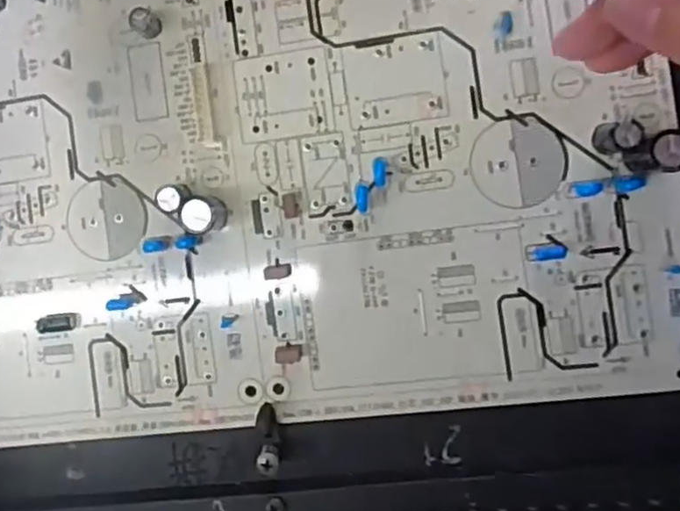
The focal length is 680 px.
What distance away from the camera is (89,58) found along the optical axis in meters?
0.23

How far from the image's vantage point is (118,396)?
0.793ft

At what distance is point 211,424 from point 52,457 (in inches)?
2.42

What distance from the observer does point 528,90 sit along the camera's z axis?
0.23 meters

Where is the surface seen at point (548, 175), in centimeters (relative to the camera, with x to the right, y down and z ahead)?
(6.6, -2.7, 23.3)

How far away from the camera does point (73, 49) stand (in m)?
0.23

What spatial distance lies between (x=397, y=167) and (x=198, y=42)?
0.270 feet

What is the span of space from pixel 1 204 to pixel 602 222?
20.9 cm

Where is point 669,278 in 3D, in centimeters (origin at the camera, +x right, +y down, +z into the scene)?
(10.2, 0.6, 23.3)

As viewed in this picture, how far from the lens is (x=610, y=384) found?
23.6 centimetres

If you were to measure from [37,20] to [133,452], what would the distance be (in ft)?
0.53

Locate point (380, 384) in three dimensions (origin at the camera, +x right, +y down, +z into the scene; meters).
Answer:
(0.012, 0.043, 0.239)

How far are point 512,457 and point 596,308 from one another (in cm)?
5.6

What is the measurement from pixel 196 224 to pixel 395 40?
0.301 ft

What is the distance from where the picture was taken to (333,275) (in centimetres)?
23.6

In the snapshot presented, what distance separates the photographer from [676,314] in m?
0.23

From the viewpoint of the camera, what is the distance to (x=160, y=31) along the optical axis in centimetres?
23.0

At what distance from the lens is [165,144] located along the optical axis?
0.23 metres
